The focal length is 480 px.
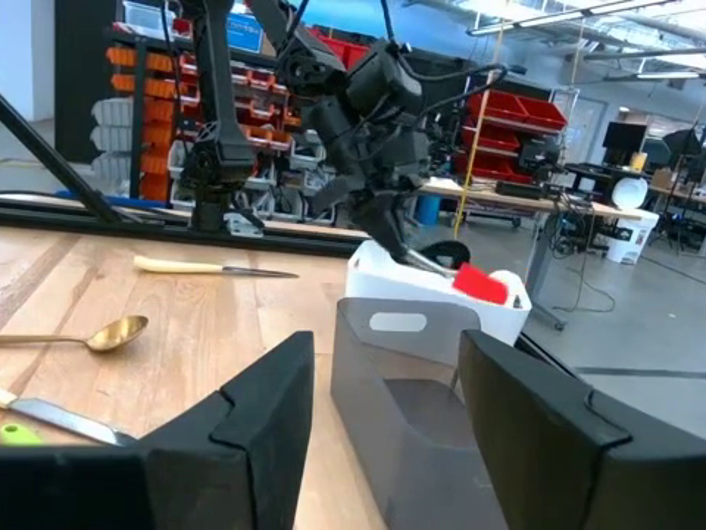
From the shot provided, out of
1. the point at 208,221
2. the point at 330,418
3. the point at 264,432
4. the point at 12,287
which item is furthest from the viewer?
the point at 208,221

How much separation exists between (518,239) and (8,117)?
4378mm

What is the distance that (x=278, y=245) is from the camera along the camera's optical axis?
739mm

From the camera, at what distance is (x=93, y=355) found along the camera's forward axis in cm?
39.6

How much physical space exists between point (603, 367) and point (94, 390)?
2.674 m

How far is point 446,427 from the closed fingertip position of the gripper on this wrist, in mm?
316

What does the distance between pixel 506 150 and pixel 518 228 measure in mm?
1428

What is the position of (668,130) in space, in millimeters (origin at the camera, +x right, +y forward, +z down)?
(3323, 5091, -1419)

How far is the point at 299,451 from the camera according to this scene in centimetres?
8.7

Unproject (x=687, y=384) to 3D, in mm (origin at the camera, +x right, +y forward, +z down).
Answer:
(1735, 2500, 622)

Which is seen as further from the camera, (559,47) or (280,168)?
(559,47)

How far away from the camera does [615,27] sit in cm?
486.9

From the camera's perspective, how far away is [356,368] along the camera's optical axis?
0.347m

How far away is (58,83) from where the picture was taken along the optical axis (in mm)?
3790

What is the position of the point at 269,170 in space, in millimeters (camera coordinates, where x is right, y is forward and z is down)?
(-422, 2404, -480)

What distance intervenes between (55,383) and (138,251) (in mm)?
308

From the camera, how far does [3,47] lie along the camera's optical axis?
395.7 cm

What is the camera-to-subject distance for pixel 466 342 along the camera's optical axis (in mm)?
102

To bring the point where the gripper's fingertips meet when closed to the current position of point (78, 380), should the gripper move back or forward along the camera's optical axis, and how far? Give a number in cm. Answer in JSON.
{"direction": "forward", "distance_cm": 25.2}

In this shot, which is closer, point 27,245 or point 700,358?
point 27,245

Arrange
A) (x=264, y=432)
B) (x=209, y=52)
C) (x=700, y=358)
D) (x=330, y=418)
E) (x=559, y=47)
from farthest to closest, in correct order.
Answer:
(x=559, y=47), (x=700, y=358), (x=209, y=52), (x=330, y=418), (x=264, y=432)

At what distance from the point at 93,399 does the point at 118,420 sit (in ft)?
0.103

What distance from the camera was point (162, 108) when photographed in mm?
2477

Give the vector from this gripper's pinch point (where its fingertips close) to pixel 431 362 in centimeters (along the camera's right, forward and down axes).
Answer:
(6.7, 34.8, 7.4)

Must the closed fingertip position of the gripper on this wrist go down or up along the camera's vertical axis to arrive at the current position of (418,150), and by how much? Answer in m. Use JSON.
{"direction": "up", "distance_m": 0.145}

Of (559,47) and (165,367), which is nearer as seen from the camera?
(165,367)

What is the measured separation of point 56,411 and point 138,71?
2503 mm
